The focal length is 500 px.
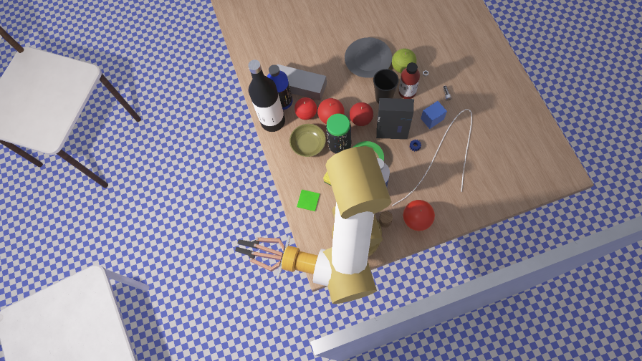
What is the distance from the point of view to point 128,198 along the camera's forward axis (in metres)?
2.431

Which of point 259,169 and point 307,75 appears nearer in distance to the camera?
point 307,75

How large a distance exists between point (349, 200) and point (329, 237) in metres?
0.469

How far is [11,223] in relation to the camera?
2422mm

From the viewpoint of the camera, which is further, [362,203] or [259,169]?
[259,169]

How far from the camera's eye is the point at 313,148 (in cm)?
146.7

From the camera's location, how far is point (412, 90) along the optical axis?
1.464 m

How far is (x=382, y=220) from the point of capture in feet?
4.387

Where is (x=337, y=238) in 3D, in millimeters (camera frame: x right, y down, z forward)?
(35, 121, 1027)

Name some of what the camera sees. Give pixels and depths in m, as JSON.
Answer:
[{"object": "tile", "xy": [308, 200], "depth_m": 1.412}, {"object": "cylinder", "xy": [385, 219], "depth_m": 1.337}, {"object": "bottle", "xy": [281, 85], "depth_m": 1.405}]

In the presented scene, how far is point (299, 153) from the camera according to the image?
144.9 centimetres

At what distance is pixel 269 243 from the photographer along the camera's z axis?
90.82 inches

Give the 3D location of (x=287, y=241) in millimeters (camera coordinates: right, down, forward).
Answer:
(-77, 139, 1142)

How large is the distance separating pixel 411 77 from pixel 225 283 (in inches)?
52.37

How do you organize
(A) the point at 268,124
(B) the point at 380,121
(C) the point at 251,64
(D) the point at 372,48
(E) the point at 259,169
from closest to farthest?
(C) the point at 251,64
(B) the point at 380,121
(A) the point at 268,124
(D) the point at 372,48
(E) the point at 259,169

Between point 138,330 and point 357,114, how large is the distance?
1.475 m

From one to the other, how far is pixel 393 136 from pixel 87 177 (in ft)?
5.664

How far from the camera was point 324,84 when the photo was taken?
150.9 centimetres
